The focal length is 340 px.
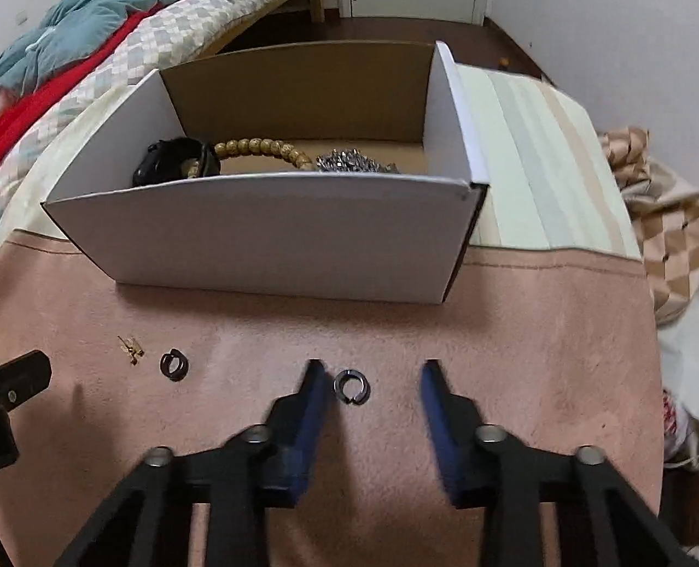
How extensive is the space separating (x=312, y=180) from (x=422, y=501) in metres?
0.114

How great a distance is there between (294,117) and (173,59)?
49.0 centimetres

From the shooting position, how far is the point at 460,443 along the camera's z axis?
73mm

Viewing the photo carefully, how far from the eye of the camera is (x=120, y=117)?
139mm

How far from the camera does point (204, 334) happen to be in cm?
14.3

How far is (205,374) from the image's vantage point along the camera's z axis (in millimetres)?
133

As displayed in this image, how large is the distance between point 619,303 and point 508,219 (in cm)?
7.8

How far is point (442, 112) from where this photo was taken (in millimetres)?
129

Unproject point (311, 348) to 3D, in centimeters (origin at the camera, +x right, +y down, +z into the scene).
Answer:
(-1.6, 2.7, 13.7)

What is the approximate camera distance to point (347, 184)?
0.291 feet

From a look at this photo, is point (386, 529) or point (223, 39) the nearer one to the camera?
point (386, 529)

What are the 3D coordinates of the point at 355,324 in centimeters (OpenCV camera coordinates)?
(0.2, 1.7, 14.1)

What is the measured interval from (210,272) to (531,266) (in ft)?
0.494

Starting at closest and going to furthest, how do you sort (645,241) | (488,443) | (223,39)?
1. (488,443)
2. (645,241)
3. (223,39)

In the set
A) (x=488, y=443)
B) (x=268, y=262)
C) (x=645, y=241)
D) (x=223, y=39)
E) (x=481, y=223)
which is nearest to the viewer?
(x=488, y=443)

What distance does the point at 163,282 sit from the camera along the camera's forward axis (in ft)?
0.497

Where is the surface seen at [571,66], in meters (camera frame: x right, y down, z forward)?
(0.794, -0.805, 0.841)

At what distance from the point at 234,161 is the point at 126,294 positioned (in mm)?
107

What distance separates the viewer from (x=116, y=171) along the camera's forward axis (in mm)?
147

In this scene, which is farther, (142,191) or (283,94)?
(283,94)

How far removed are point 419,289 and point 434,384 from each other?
0.045 meters

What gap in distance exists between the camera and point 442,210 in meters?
0.093

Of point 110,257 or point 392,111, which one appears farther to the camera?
point 392,111
